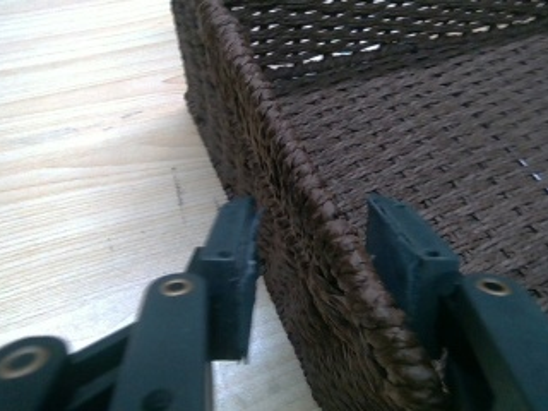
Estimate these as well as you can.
* **deeper of pixel (x=411, y=300) and pixel (x=91, y=321):** Pixel (x=91, y=321).
* **pixel (x=124, y=190) camera range:** 22.6 centimeters.
* **farthest of pixel (x=220, y=119) and pixel (x=197, y=213):** Pixel (x=197, y=213).
* **pixel (x=69, y=329) camera distance:** 18.3 centimeters.
